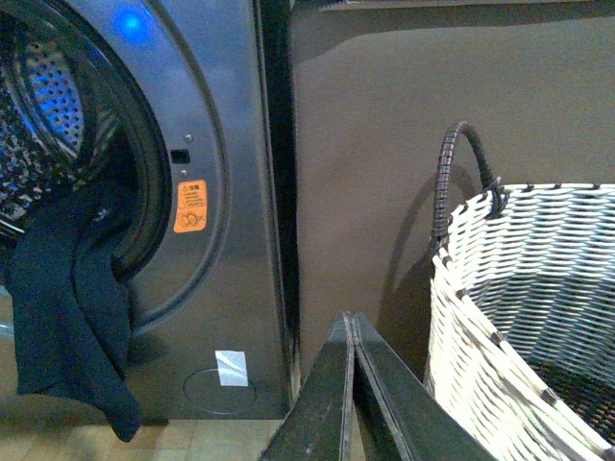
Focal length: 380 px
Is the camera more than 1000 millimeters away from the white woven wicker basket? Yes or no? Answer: no
